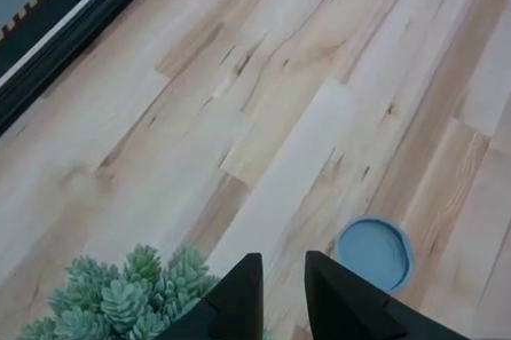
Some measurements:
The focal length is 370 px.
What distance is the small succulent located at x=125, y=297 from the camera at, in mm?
around 175 millimetres
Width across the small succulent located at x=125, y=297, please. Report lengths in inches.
around 0.8 inches
